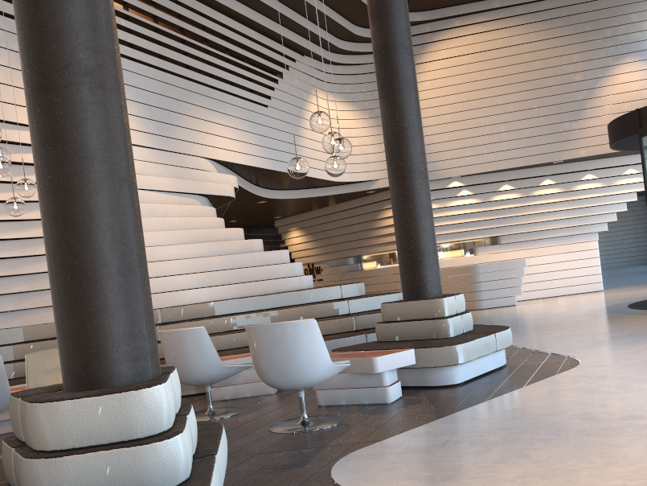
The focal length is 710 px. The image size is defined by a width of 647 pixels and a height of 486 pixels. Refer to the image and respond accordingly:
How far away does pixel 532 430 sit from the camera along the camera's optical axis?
4029 millimetres

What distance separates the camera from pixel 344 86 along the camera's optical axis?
48.0 feet

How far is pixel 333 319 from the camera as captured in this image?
792 cm

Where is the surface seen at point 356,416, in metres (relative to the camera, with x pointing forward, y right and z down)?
(5.05, 0.24, 1.25)

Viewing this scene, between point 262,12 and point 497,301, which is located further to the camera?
point 497,301

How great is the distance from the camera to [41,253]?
286 inches

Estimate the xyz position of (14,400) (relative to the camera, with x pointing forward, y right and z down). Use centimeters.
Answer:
(264, -119, 60)

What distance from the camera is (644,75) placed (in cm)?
1382

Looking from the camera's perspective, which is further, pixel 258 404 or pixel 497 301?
pixel 497 301

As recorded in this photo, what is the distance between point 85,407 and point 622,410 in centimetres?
326

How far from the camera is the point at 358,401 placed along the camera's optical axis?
5488 millimetres

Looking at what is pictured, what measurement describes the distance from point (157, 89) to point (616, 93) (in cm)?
907

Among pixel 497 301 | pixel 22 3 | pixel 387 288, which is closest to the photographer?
pixel 22 3

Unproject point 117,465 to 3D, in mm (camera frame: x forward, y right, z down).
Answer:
(2310, -692, 747)

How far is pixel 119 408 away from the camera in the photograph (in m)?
2.38

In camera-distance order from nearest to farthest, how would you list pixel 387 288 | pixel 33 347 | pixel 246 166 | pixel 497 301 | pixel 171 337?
pixel 171 337, pixel 33 347, pixel 246 166, pixel 497 301, pixel 387 288

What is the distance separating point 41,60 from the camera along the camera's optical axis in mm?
2603

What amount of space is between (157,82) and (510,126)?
305 inches

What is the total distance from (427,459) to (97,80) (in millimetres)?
2449

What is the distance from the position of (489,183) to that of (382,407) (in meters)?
10.4

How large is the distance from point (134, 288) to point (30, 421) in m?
0.60

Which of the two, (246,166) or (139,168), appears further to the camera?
(246,166)

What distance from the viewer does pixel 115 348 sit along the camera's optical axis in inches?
101
